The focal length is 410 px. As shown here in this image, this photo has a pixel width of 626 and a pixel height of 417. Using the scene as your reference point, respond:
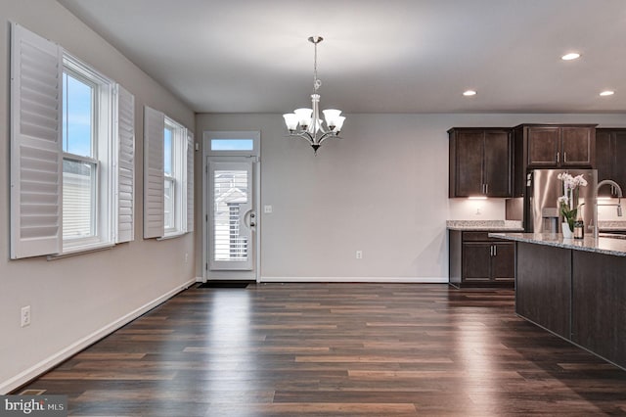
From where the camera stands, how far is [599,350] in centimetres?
309

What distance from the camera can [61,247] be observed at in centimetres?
288

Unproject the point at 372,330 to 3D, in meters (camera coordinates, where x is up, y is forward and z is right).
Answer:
(-1.12, 3.76, 0.54)

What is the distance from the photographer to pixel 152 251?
4.60 metres

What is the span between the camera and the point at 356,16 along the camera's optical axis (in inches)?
122

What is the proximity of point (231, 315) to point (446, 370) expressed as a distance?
7.52 ft

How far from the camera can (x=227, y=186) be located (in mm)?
6305

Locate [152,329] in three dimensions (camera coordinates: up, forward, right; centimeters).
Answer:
(-112, 380, -149)

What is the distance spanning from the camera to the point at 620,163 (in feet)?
19.6

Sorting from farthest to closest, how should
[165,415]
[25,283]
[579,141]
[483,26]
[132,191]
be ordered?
1. [579,141]
2. [132,191]
3. [483,26]
4. [25,283]
5. [165,415]

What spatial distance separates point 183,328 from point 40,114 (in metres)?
2.16

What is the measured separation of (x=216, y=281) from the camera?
20.6ft

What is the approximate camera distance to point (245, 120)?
6316mm

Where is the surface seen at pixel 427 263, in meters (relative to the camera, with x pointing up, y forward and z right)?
(-0.84, 6.25, 1.76)

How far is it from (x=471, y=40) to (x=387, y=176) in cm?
290

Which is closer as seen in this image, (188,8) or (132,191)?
(188,8)

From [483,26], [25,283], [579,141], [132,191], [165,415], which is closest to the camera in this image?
[165,415]

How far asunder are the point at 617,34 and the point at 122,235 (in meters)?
4.63

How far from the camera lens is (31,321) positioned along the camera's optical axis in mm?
2648

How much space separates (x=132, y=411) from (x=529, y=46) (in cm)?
414

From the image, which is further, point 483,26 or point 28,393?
point 483,26

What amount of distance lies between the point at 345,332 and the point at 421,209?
3.09 metres
